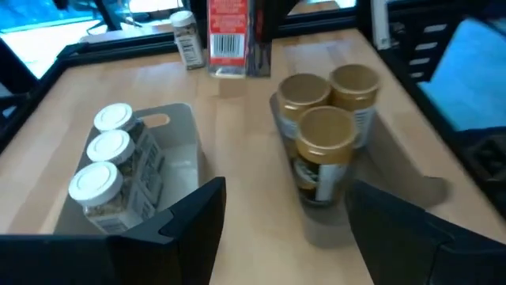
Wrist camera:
If the box drawn around the tan-topped cylinder at pixel (327, 133) is expanded until it covers the jar lid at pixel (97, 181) too, which vertical edge of the box stays where it was, the right or left one?
Right
If the photo is revealed on screen with an upward wipe, which of the tan-topped cylinder at pixel (327, 133) or the jar lid shows up first?
The jar lid
Does moving the jar lid a short way to the right in the image take it farther from the tan-topped cylinder at pixel (327, 133)?
No
